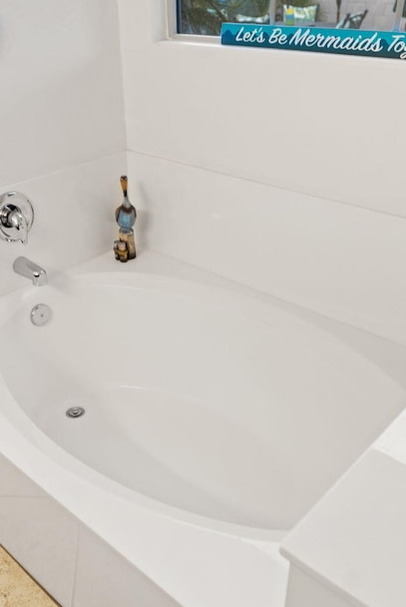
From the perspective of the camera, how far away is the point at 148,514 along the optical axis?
113 cm

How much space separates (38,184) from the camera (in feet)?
6.20

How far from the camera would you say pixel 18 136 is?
179 cm

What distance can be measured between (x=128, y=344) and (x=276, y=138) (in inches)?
33.5

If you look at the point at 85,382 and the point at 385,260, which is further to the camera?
the point at 85,382

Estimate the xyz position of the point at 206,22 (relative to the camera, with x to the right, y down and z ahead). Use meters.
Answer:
(0.01, -0.90, 1.96)

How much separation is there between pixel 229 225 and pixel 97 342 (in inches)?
24.5

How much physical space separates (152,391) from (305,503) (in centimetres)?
68

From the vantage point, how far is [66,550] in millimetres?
1262

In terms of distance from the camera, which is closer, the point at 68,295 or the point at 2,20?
the point at 2,20

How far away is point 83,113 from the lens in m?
1.95

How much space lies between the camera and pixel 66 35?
71.5 inches

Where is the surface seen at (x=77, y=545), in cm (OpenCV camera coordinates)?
(-26, 51, 120)

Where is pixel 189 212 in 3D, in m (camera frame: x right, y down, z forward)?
(-0.05, -0.30, 2.01)

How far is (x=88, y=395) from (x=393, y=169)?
1.21m

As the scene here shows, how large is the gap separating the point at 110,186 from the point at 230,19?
67 centimetres

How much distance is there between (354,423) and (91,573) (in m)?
0.78

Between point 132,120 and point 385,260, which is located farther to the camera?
point 132,120

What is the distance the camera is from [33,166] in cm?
186

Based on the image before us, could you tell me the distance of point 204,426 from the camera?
191cm

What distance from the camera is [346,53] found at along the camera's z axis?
1.53 m
